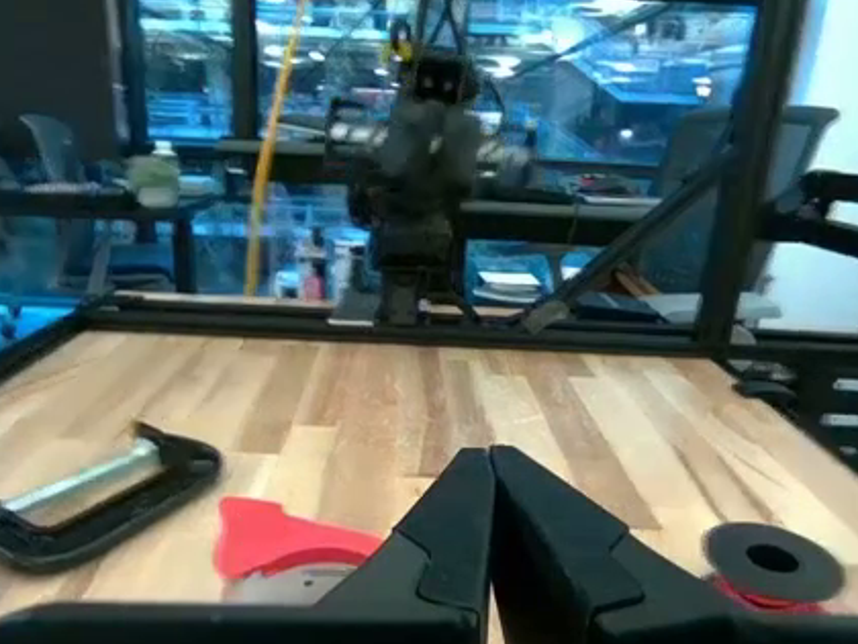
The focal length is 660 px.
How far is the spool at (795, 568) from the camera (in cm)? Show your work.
Real span ≈ 6.5 cm
Opposite edges: (713, 568), (840, 568)
Apparent span = 840 - 713 = 127 px
Distance = focal length * real span / apparent span = 660 * 6.5 / 127 = 33.8 cm
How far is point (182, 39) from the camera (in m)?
3.246
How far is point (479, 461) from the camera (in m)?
0.097
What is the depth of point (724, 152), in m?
0.698
